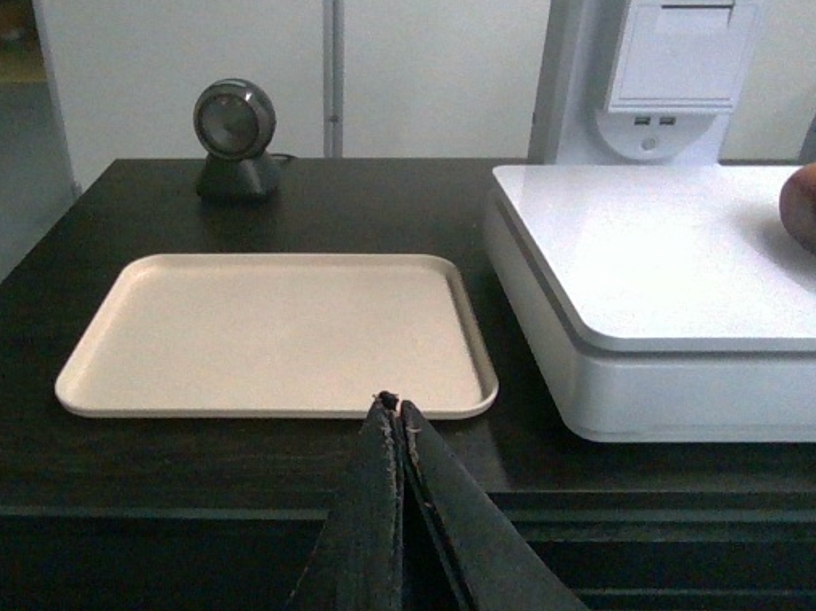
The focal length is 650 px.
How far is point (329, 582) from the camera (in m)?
0.066
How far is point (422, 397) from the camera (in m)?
0.435
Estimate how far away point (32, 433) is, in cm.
41.3
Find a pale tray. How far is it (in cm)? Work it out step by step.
Pixel: (197, 336)
Edges: (84, 334), (480, 337)
Apparent size = sqrt((480 - 84)^2 + (337 - 334)^2) = 396 px
Real size: about 30.0 cm
Depth = focal length * real size / apparent size = 650 * 30.0 / 396 = 49.2 cm
